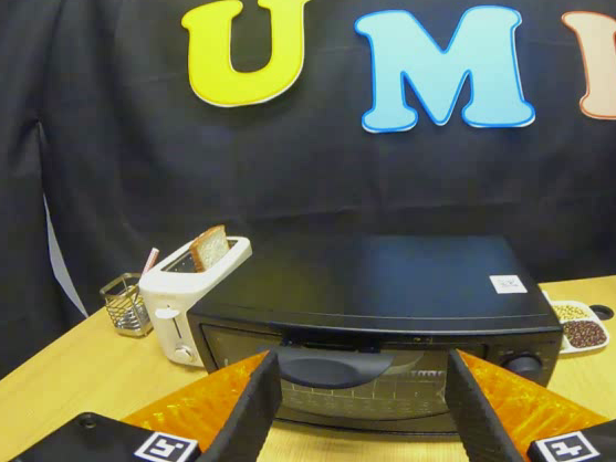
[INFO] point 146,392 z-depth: 37.3cm.
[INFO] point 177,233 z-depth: 85.7cm.
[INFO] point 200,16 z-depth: 68.1cm.
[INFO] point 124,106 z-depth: 78.1cm.
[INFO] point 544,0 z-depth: 48.7cm.
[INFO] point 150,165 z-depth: 81.5cm.
